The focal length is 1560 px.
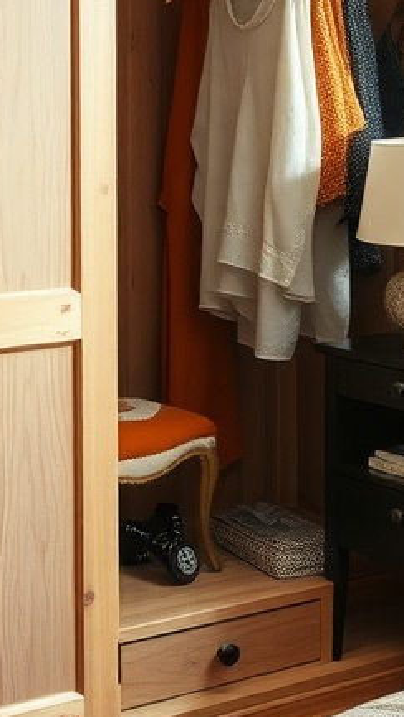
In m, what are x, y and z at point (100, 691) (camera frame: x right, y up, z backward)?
(-0.20, -0.65, -3.15)

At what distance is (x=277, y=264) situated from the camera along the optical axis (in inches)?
135

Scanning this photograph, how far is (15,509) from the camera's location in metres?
3.00

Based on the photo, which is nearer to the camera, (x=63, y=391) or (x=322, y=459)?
(x=63, y=391)

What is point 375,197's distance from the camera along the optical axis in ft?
10.7

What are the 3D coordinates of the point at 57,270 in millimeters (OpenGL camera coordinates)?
(-276, 166, -2982)

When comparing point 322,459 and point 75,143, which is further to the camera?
point 322,459

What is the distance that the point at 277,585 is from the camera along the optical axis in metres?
3.50

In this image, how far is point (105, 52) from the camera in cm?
298

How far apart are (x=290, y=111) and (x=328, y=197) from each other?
0.70ft

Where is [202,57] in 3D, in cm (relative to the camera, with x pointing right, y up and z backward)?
(0, 71, -365)

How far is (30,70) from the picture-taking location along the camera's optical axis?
2.89 metres

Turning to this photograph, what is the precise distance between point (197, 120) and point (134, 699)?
4.22 feet

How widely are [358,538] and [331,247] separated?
64 cm

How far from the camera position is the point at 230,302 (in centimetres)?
361

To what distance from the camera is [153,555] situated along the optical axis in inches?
141

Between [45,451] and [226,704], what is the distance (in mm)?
729

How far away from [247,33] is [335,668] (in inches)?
55.4

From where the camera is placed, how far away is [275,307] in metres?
3.48

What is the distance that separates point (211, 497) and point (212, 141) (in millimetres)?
799

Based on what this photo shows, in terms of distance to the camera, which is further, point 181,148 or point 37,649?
point 181,148
